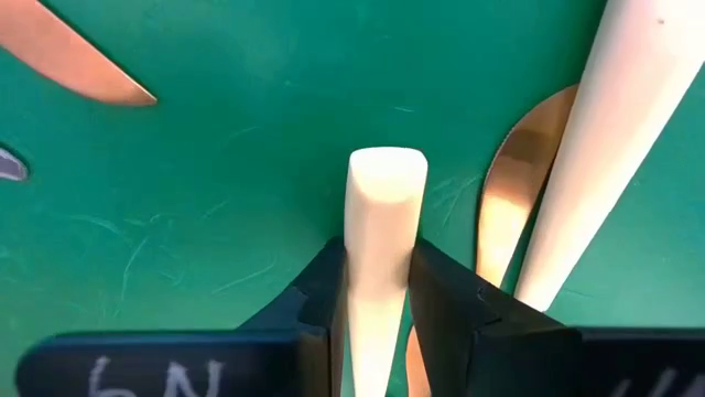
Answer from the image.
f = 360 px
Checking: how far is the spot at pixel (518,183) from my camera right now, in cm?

About 8.8 centimetres.

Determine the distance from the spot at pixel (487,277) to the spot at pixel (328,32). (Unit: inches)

About 3.0 inches.

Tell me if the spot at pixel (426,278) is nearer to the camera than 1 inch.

No.

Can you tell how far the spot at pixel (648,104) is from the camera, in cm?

About 7.1 centimetres.

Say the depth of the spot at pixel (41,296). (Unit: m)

About 0.106 metres.

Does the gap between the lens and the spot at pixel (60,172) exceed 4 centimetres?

Yes.

